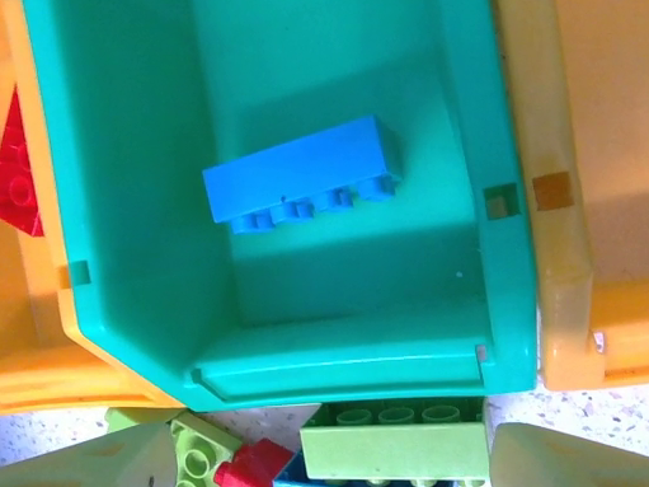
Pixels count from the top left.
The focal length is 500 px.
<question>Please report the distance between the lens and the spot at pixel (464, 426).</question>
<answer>around 15.4 cm</answer>
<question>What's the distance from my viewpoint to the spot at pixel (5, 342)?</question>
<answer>around 23.2 cm</answer>
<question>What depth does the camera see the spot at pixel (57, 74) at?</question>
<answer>around 13.8 cm</answer>
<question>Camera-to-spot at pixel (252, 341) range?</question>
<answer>around 18.1 cm</answer>
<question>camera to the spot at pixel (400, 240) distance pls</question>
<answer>around 18.6 cm</answer>
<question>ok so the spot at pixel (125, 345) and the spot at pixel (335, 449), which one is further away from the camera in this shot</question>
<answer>the spot at pixel (335, 449)</answer>
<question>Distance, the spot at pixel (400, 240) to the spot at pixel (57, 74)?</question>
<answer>around 12.2 cm</answer>
